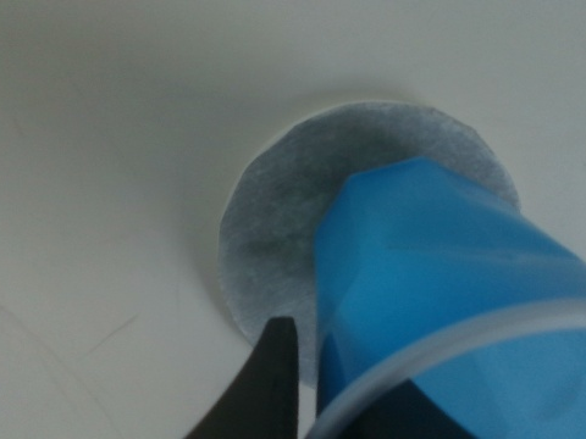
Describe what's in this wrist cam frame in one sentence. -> A blue cup-like object with a pale rim is tilted close to the camera above a round grey disc on an off-white surface, with dark gripper parts at the bottom edge.
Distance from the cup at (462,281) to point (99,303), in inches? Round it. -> 4
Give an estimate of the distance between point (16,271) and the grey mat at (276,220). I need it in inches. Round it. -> 3
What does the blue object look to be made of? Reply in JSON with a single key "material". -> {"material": "plastic"}
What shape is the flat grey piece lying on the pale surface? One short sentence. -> It's roughly circular, like a flat disc.
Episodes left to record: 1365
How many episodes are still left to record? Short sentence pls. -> There are 1365 episodes left to record.
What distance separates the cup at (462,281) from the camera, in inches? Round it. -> 6
